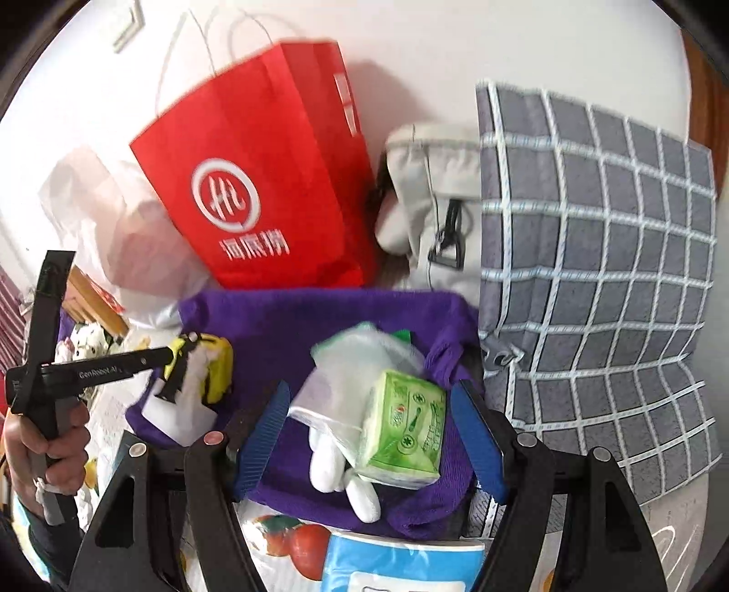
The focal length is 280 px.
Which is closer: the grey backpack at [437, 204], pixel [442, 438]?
Pixel [442, 438] is the nearer one.

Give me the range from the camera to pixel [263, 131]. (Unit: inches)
Somewhere near 7.2 in.

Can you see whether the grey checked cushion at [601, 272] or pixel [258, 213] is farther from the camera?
I think pixel [258, 213].

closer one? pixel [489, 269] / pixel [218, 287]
Looks like pixel [489, 269].

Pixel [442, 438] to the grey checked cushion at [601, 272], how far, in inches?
I get 6.4 in.

